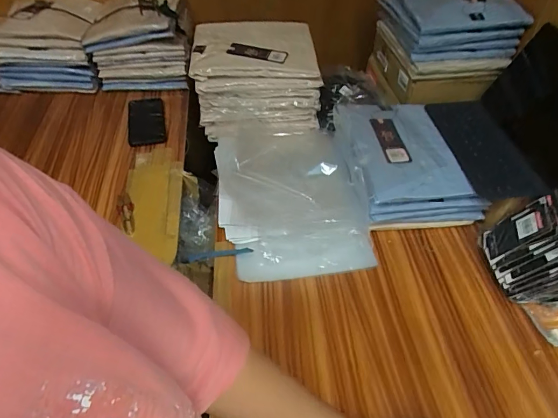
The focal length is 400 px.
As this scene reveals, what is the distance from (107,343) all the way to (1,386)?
0.053 meters

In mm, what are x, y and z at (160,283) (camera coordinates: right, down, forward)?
(-93, 59, 315)

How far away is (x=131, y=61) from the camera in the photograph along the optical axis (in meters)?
0.986

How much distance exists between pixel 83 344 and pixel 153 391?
2.08 inches

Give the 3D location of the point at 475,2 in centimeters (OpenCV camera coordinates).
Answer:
(39.5, -41.4, 78.3)

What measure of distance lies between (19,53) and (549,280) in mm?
1168

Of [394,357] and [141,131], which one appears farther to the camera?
[141,131]

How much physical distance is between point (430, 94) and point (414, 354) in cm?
54.4

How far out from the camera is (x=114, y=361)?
0.716 ft

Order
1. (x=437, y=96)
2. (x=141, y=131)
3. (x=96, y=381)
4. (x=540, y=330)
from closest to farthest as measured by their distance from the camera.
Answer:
1. (x=96, y=381)
2. (x=540, y=330)
3. (x=437, y=96)
4. (x=141, y=131)

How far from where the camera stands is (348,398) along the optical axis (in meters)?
0.541

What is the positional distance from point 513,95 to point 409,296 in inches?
21.52

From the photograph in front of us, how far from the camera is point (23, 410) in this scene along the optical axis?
0.569ft

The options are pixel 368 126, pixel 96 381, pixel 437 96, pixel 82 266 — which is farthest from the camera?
pixel 437 96

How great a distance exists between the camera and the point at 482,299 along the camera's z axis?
2.018 ft

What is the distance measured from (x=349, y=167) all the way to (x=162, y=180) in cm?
37.4

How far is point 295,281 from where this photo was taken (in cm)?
63.4

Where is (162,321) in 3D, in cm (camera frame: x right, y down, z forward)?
(-9.0, 8.7, 31.0)

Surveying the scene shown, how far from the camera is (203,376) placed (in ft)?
1.113

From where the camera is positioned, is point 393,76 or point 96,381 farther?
point 393,76

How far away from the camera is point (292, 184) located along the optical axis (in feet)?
2.255

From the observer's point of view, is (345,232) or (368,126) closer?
(345,232)

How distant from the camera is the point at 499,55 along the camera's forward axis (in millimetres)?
812
